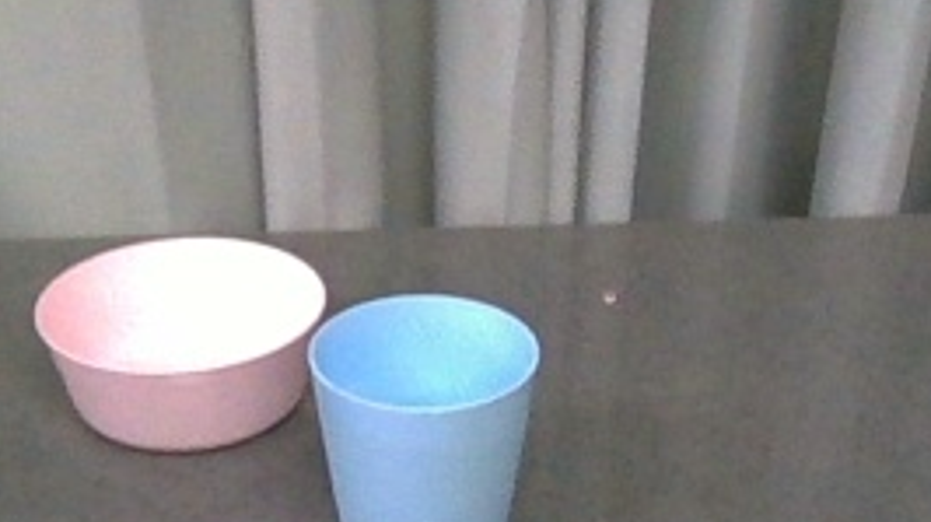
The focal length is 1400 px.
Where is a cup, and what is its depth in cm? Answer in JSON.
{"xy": [425, 380], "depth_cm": 50.4}
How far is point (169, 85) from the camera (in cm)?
71.0
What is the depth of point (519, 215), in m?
0.75
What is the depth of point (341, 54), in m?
0.70
